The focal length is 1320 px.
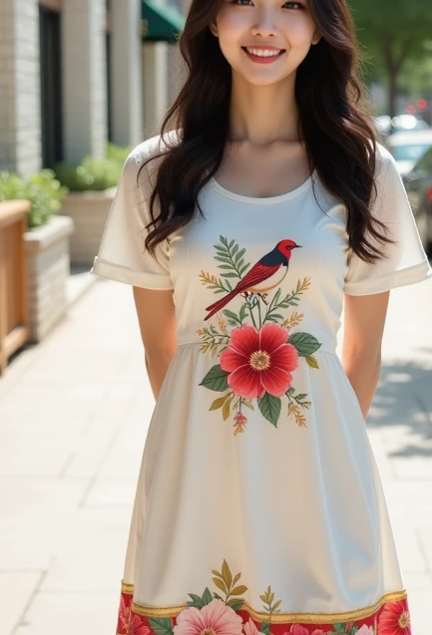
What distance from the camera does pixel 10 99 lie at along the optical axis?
1073 centimetres

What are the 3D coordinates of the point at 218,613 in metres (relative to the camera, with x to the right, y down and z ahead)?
(0.01, 0.55, 2.46)

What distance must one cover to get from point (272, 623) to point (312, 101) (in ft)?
3.43

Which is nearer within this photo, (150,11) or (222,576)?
(222,576)

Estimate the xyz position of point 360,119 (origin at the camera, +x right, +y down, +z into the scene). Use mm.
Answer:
(295, -405, 2685)

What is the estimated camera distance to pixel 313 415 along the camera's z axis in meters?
2.43

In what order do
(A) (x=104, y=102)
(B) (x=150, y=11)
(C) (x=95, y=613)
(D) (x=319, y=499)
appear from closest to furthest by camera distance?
1. (D) (x=319, y=499)
2. (C) (x=95, y=613)
3. (A) (x=104, y=102)
4. (B) (x=150, y=11)

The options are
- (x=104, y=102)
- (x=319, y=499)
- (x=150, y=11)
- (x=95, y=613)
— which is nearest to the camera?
(x=319, y=499)

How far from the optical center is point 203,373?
2.46 m

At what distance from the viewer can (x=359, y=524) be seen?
245 cm

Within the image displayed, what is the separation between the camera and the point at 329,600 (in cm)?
241

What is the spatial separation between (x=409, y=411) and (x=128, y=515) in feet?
8.07

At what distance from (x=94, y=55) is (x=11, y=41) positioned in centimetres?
485

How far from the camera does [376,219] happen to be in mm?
2583

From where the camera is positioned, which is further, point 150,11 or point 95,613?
point 150,11

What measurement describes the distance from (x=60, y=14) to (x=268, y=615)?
13537 mm

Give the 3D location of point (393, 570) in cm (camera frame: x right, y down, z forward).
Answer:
(34, 49, 258)

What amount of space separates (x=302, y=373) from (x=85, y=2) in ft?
43.8

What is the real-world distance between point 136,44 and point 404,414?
524 inches

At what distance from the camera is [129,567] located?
2598 mm

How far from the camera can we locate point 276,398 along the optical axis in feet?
7.94

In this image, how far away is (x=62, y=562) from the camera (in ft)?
16.3

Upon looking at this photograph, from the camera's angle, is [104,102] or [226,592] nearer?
[226,592]
